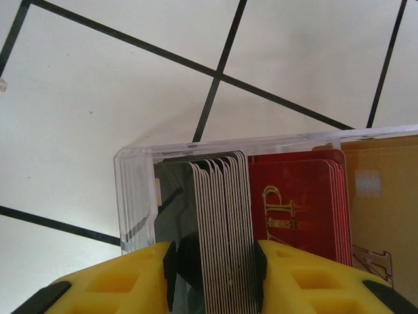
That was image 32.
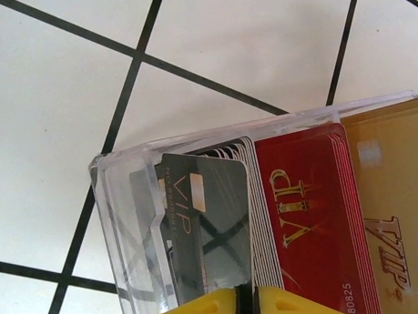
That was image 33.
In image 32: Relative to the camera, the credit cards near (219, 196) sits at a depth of 8 cm.
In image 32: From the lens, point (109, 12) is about 13 cm away.
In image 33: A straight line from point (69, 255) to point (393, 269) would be 13 cm long.
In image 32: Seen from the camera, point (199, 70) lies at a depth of 14 cm.
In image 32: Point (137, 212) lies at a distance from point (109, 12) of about 10 cm.
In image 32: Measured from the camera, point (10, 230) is 12 cm away.
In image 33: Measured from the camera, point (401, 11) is 21 cm away.
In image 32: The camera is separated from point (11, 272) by 12 cm.
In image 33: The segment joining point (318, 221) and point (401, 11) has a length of 16 cm.
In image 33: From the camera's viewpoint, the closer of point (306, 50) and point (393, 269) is point (393, 269).
